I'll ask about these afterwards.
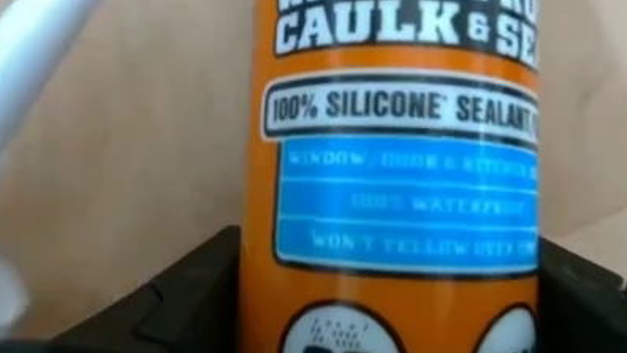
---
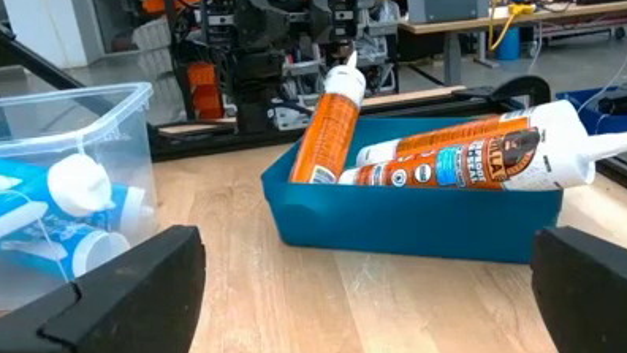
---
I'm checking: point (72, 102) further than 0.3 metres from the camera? Yes.
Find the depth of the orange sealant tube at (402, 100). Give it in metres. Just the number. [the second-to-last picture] 0.068
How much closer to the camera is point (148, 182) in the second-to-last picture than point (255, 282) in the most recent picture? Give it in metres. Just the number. 0.325
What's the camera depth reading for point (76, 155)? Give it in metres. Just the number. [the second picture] 0.393
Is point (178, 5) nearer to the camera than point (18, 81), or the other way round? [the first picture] point (18, 81)
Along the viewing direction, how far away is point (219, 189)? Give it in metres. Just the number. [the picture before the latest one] 0.103
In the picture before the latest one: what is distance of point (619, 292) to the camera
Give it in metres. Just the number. 0.070
